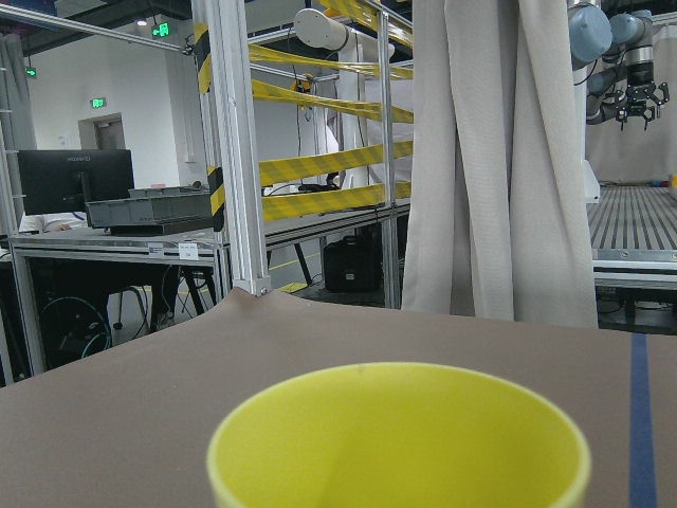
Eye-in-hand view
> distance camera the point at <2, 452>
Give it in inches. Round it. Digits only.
11
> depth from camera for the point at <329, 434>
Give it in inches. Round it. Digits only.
6
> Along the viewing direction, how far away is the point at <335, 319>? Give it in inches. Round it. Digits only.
19
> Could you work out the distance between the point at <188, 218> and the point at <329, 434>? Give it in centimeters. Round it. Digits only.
177
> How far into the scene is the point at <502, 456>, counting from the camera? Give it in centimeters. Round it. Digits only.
14
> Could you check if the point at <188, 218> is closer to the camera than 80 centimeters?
Nope.
